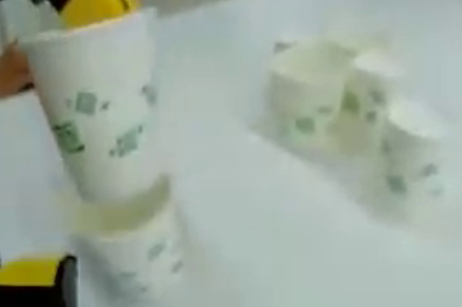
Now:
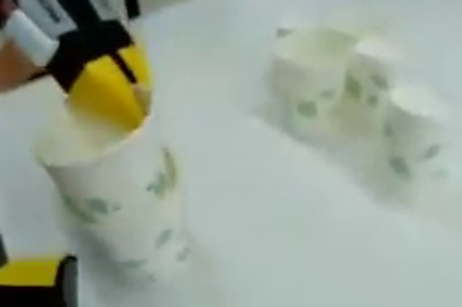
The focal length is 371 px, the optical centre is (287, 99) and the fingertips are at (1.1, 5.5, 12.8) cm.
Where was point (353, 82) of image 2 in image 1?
[351, 98]
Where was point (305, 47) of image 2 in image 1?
[304, 62]
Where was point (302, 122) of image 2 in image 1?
[299, 139]
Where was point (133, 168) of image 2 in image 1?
[129, 175]
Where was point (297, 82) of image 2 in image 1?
[294, 98]
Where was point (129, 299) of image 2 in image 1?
out of view
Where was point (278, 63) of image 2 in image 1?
[275, 78]
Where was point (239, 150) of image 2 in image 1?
[236, 165]
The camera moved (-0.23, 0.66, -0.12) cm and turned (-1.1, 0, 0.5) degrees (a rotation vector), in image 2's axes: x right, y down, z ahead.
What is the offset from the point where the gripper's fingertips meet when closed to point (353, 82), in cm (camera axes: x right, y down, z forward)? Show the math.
Match in image 1: (351, 98)
Lens distortion: small
Without the rotation = (351, 98) rotated by (1.1, 0, -0.5) degrees = (351, 90)
Shift in y = 90 − 82 = 8 px, too small to triangulate
Depth ≈ 33.6 cm
Right of the camera = (x − centre x) × depth ÷ focal length = (353 − 287) × 33.6 ÷ 371 = 6.0 cm
Down from the camera = (y − centre y) × depth ÷ focal length = (82 − 99) × 33.6 ÷ 371 = -1.5 cm
From the fingertips = (right, down, depth) − fingertips = (6.0, -1.5, 33.6) − (1.1, 5.5, 12.8) = (4.9, -7.0, 20.8) cm
Is that point where the fingertips would close? no
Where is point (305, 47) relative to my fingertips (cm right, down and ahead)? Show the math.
Match in image 1: (304, 62)
Lens distortion: small
Without the rotation = (304, 62) rotated by (1.1, 0, -0.5) degrees = (304, 55)
Shift in y = 55 − 47 = 8 px, too small to triangulate
Depth ≈ 33.7 cm
Right of the camera = (x − centre x) × depth ÷ focal length = (305 − 287) × 33.7 ÷ 371 = 1.6 cm
Down from the camera = (y − centre y) × depth ÷ focal length = (47 − 99) × 33.7 ÷ 371 = -4.7 cm
From the fingertips = (right, down, depth) − fingertips = (1.6, -4.7, 33.7) − (1.1, 5.5, 12.8) = (0.5, -10.2, 20.9) cm
Is that point where the fingertips would close? no
